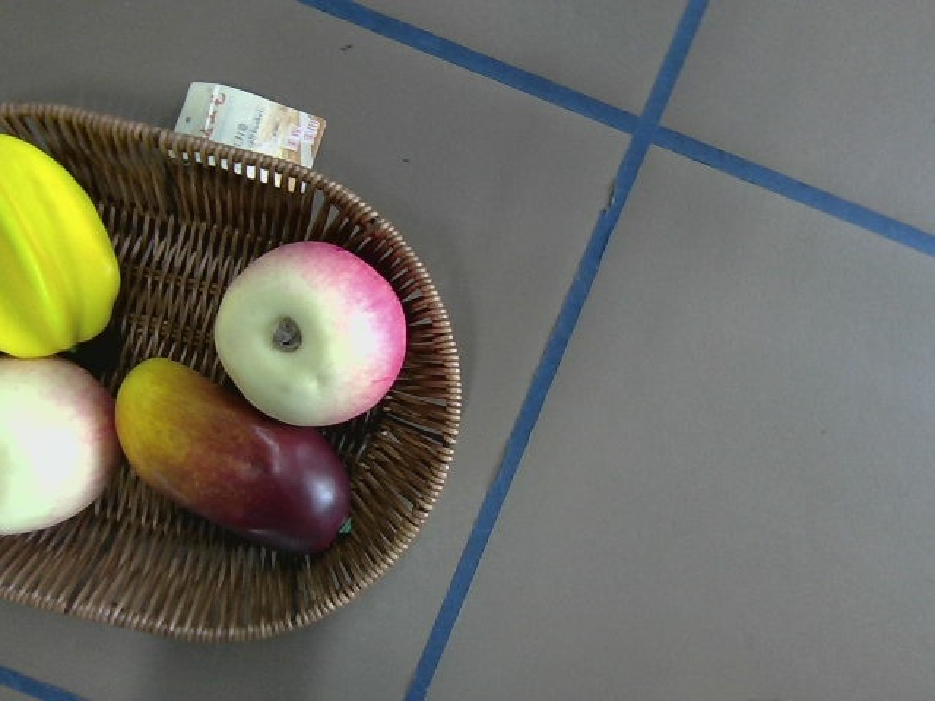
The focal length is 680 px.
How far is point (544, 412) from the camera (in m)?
0.360
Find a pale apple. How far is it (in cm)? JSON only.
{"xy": [310, 324], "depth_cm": 27.1}
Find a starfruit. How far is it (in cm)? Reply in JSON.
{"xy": [60, 270], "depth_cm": 29.3}
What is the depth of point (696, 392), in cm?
36.0
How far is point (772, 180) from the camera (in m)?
0.354
